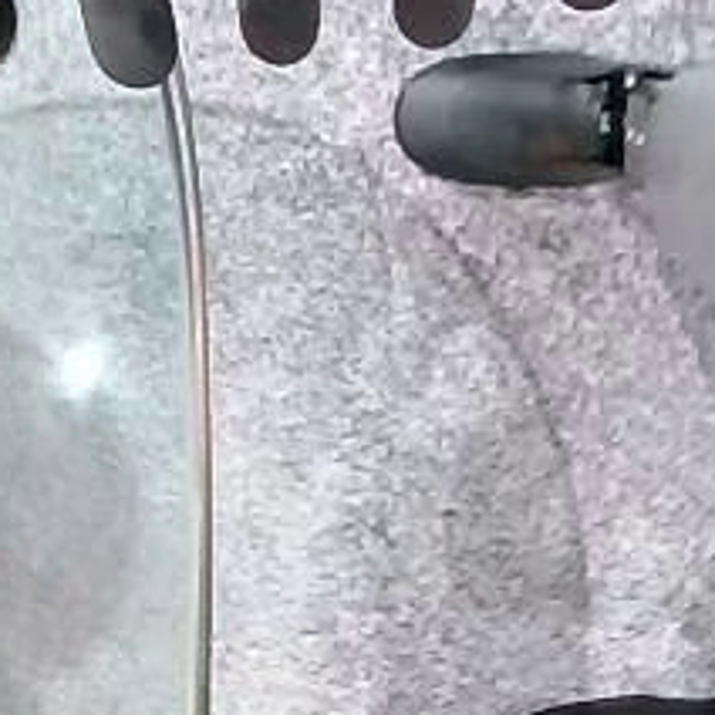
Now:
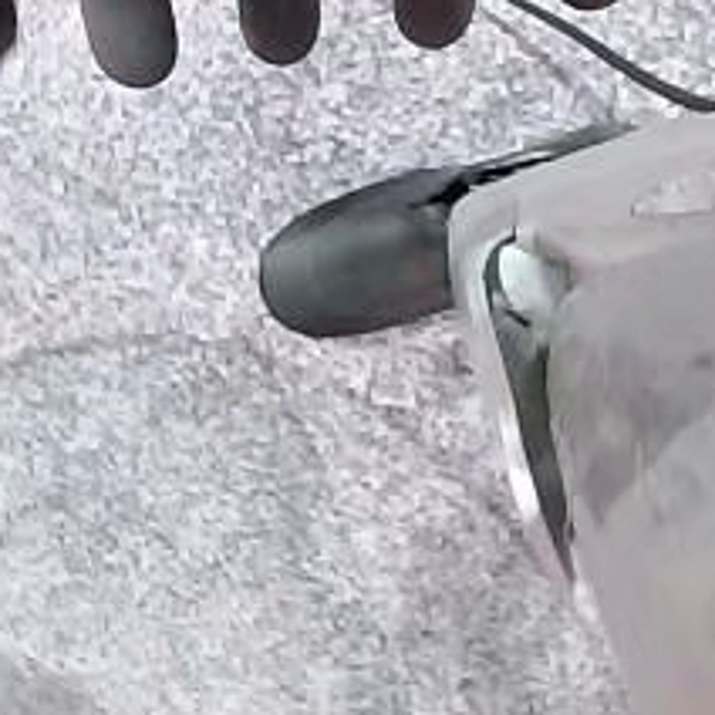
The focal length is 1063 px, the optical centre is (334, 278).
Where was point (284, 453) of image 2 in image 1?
[361, 265]
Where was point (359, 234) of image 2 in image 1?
[503, 93]
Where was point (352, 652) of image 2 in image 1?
[359, 453]
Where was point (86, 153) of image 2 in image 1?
out of view
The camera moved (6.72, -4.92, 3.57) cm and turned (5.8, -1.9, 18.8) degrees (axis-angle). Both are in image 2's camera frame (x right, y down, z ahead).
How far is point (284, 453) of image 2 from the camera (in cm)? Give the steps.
In image 1: (361, 265)
Lens distortion: small
With the camera's turn undone = (361, 265) rotated by (-5.8, 1.9, -18.8) degrees = (408, 357)
Parallax in x = 408 - 284 = 124 px
Pixels from centre = 408 - 334 = 74 px
Depth = (focal length * move right - pixels from centre * move ahead) / parallax = (1063 * 6.72 - 74 * 3.57) / 124 = (7143.36 - 264.18) / 124 = 6879.18 / 124 = 55.5 cm
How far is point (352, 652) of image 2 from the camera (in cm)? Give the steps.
In image 1: (359, 453)
Lens distortion: small
With the camera's turn undone = (359, 453) rotated by (-5.8, 1.9, -18.8) degrees = (469, 541)
Parallax in x = 469 - 352 = 117 px
Pixels from centre = 469 - 334 = 135 px
Depth = (focal length * move right - pixels from centre * move ahead) / parallax = (1063 * 6.72 - 135 * 3.57) / 117 = (7143.36 - 481.95) / 117 = 6661.41 / 117 = 56.9 cm
